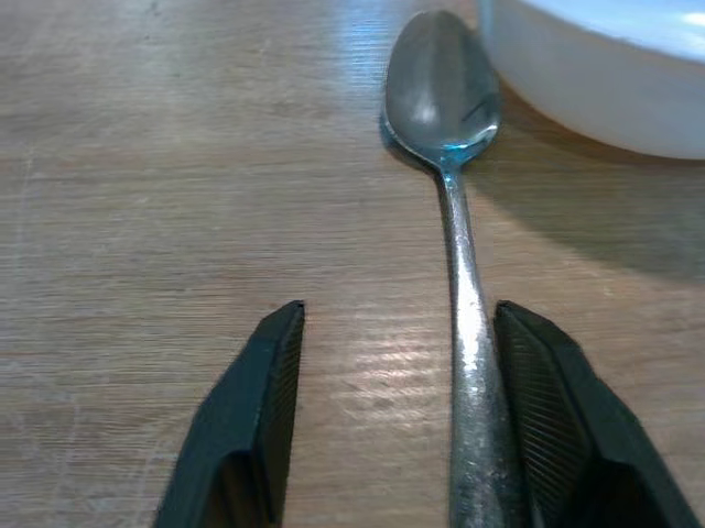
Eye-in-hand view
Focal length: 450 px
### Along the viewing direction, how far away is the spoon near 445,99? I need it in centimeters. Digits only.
11.5

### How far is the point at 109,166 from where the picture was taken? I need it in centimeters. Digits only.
13.1

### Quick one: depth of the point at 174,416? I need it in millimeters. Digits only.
97

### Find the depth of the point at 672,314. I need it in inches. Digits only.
4.1

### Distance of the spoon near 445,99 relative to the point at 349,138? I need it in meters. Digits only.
0.034

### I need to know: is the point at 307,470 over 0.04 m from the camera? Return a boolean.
true

